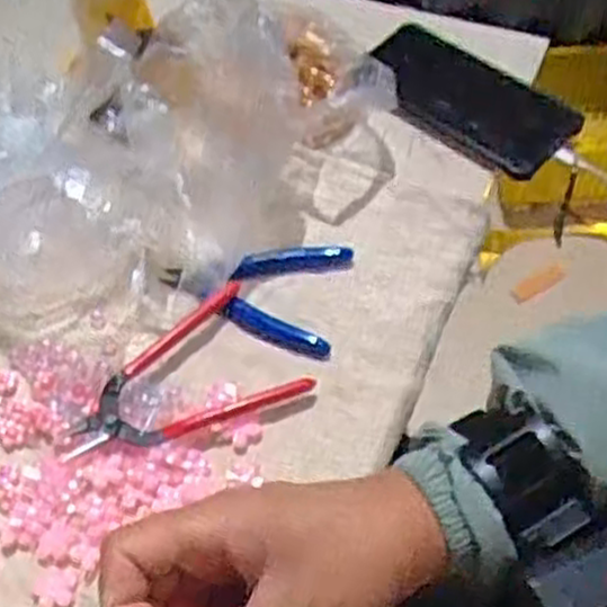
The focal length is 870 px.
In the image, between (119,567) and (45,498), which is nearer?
(119,567)

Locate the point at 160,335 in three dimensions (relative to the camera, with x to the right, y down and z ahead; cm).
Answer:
(-9.0, 2.0, 54.9)

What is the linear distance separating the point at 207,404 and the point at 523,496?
0.224m

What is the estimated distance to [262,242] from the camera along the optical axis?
0.575m

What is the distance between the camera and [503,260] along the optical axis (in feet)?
3.946

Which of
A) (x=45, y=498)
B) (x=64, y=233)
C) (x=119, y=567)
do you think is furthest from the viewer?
(x=64, y=233)

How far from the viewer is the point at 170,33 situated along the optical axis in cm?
55.8

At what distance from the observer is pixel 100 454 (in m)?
0.485

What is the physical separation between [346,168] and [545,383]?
0.302 m

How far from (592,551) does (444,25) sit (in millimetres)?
484

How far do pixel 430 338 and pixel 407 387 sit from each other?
0.042m

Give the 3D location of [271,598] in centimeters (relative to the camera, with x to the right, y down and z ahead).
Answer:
(-1.2, 11.1, 31.8)

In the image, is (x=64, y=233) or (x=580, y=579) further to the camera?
(x=64, y=233)

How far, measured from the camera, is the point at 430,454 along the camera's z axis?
0.353 m

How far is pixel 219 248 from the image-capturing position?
55.8 centimetres

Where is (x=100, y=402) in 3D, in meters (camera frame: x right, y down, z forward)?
(-0.118, 0.058, 0.500)

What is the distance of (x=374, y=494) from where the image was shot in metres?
0.338

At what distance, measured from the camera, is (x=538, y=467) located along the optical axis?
13.54 inches

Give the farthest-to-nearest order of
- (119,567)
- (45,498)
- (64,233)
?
(64,233) > (45,498) > (119,567)

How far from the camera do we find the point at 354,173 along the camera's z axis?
0.619 metres

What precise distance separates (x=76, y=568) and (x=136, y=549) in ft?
0.528

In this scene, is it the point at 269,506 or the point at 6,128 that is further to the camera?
the point at 6,128

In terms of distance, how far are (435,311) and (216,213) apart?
15.3 cm
